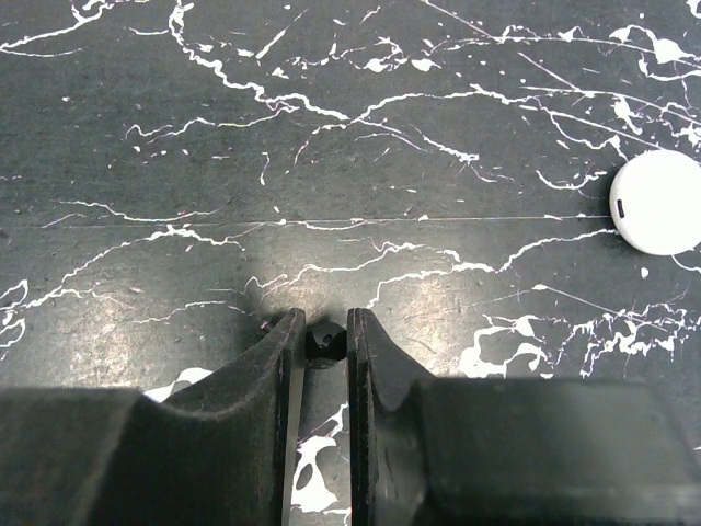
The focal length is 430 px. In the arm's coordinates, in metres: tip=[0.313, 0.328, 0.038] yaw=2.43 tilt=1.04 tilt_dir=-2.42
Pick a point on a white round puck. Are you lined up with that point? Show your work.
White round puck: pixel (655, 191)
Going straight down, the gripper lands at: (326, 315)
Offset right in the picture ≈ 0.152 m
Offset up in the picture ≈ 0.057 m
Picture right, in the arm's axes = (cos(yaw), sin(yaw)) = (cos(2.43), sin(2.43)) = (-0.757, 0.653)
Picture up, in the arm's axes = (-sin(yaw), cos(yaw)) = (-0.653, -0.757)
Move = offset right * picture right + offset up * picture up = 0.152 * (-0.757, 0.653) + 0.057 * (-0.653, -0.757) = (-0.152, 0.056) m
New position = tip + move = (0.313, 0.328) + (-0.152, 0.056) = (0.161, 0.384) m
Length of the move = sqrt((-0.152)^2 + 0.056^2) = 0.162 m
Lined up (within 0.02 m)? 0.162 >= 0.02, so no
